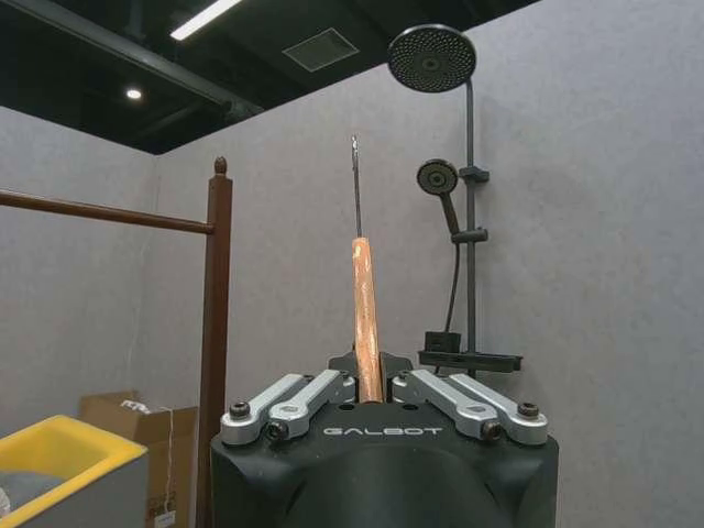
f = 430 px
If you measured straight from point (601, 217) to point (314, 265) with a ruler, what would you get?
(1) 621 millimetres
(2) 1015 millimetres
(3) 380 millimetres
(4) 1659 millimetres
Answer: (2) 1015 millimetres
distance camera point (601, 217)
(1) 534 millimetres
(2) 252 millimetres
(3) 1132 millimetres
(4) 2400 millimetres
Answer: (3) 1132 millimetres
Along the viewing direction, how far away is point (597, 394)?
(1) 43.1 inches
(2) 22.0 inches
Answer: (1) 43.1 inches
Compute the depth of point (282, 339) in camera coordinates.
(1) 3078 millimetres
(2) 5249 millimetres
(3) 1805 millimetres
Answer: (3) 1805 millimetres
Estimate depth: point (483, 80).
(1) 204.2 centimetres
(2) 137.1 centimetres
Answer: (2) 137.1 centimetres
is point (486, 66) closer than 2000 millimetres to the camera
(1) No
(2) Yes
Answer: (2) Yes
